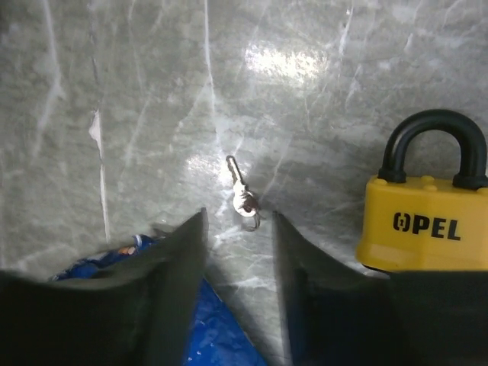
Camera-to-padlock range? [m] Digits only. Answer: 0.109
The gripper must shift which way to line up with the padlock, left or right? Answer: right
